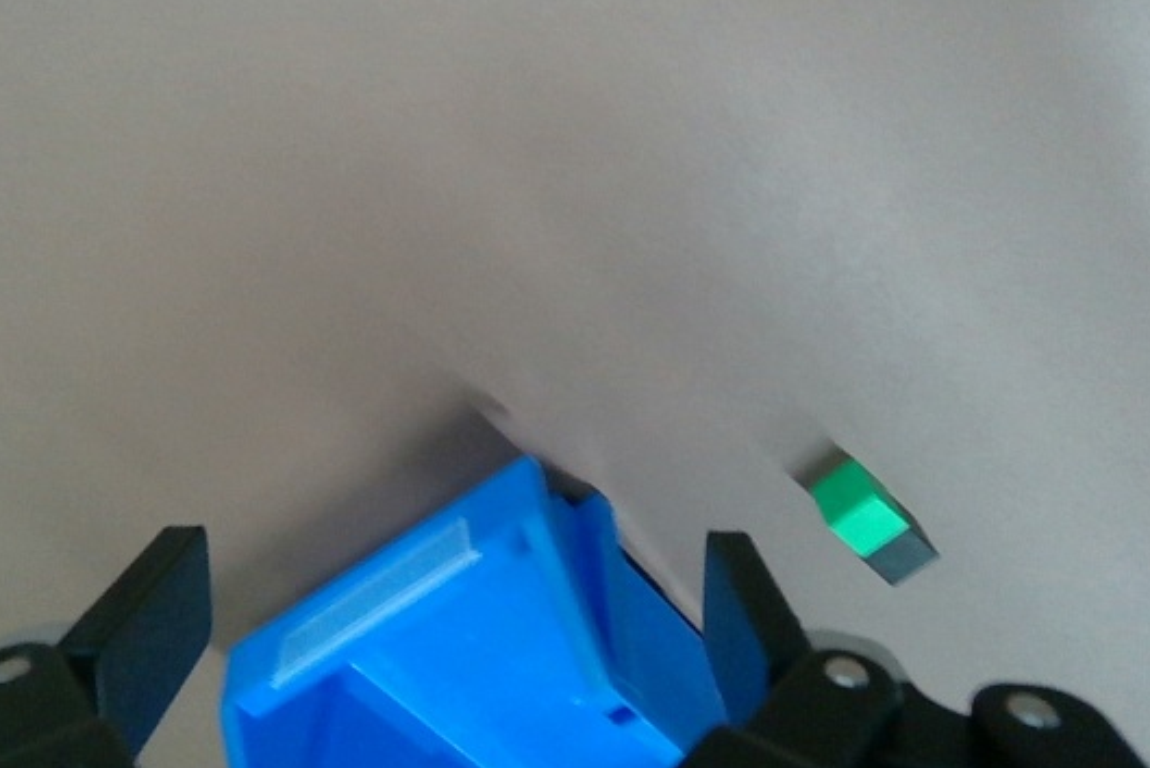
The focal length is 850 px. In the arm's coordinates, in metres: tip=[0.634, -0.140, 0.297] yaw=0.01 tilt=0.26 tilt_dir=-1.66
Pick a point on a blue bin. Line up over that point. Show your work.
Blue bin: at (496, 647)
Going straight down, the gripper lands at: (503, 202)
Gap right in the image ≈ -0.012 m
Gap up in the image ≈ -0.299 m
Image right, in the arm's axes = (cos(yaw), sin(yaw)) = (cos(0.01), sin(0.01)) = (1.000, 0.010)
Image up, in the arm's axes = (-sin(yaw), cos(yaw)) = (-0.010, 1.000)
Move = gap right × image right + gap up × image up = -0.012 × (1.000, 0.010) + (-0.299) × (-0.010, 1.000) = (-0.009, -0.299) m
Target = tip + move = (0.634, -0.140) + (-0.009, -0.299) = (0.625, -0.439) m
Length of the move = √((-0.009)² + (-0.299)²) = 0.299 m
Lined up already (within 0.02 m)? 0.299 ≥ 0.02, so no
